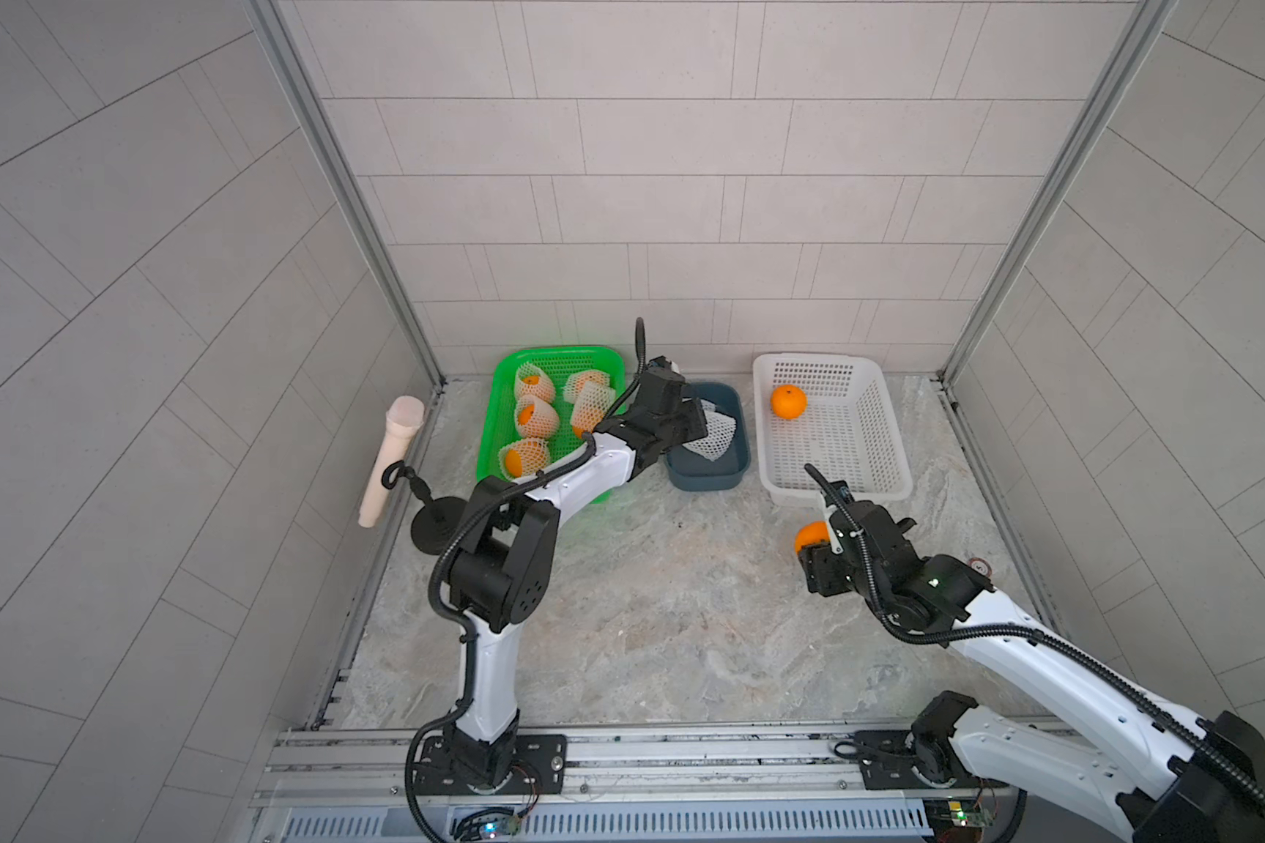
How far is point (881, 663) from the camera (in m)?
0.833
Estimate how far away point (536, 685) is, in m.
0.811
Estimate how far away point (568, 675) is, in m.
0.822
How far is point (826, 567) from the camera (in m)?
0.717
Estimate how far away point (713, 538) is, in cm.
97.2
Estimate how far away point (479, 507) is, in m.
0.534
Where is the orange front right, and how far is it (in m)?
(788, 401), 1.122 m
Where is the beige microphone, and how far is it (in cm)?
(404, 414), 76.3 cm
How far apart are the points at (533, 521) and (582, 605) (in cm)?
42.8
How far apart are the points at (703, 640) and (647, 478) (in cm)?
32.2
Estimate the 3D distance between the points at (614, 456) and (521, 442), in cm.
40.6
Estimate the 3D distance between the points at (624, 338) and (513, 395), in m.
0.268
